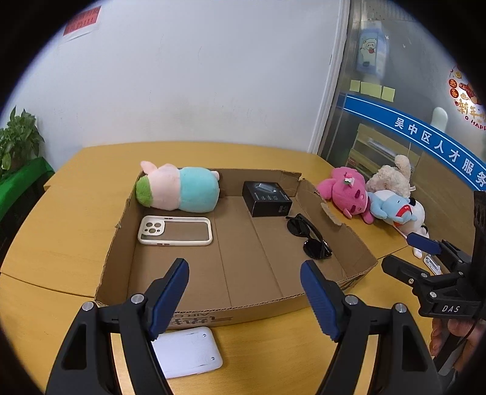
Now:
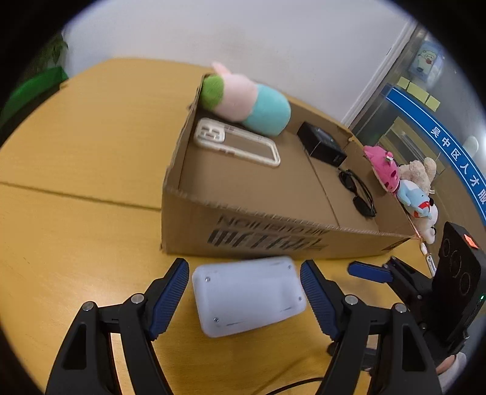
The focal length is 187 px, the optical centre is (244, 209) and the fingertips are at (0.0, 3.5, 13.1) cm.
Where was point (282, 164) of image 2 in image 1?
[218, 238]
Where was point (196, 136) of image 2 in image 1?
[140, 235]
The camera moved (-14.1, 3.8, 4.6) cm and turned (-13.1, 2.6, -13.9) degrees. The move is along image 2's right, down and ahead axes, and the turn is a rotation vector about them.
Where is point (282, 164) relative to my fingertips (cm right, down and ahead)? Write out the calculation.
In image 1: (218, 238)
Lens distortion: small
With the camera's turn undone = (218, 238) rotated by (13.1, -2.6, 13.9) degrees = (208, 187)
Parallax in x = 208 − 282 = -74 px
Pixels from centre = 208 − 244 = -36 px
Depth = (focal length × move right − pixels from centre × move ahead) ÷ parallax = (187 × (-14.1) − (-36) × 4.6) ÷ (-74) = (-2636.7 − (-165.6)) ÷ (-74) = -2471.1 ÷ (-74) = 33.4 cm
Right of the camera ≈ 7.1 cm
Down from the camera ≈ -8.4 cm
Offset = (right, down, depth) − fingertips = (7.1, -8.4, 33.4) − (0.0, 3.5, 13.1) = (7.1, -11.9, 20.3) cm
Between the fingers? no
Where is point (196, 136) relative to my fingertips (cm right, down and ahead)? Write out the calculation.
In image 1: (140, 235)
Lens distortion: too large to triangulate
Estimated depth ≈ 26.3 cm
Right of the camera ≈ -7.3 cm
Down from the camera ≈ -11.2 cm
Offset = (right, down, depth) − fingertips = (-7.3, -11.2, 26.3) − (0.0, 3.5, 13.1) = (-7.3, -14.7, 13.2) cm
Between the fingers? no
